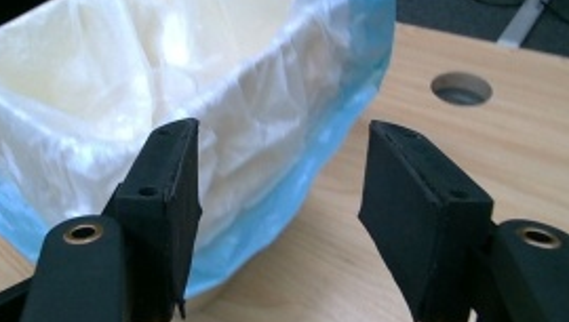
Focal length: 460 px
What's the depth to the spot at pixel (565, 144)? 14.1 in
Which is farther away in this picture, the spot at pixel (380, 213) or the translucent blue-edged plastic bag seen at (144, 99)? the translucent blue-edged plastic bag seen at (144, 99)
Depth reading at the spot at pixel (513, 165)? 13.6 in
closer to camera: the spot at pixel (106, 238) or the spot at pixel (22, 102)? the spot at pixel (106, 238)
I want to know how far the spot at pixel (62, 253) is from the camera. 2.5 in
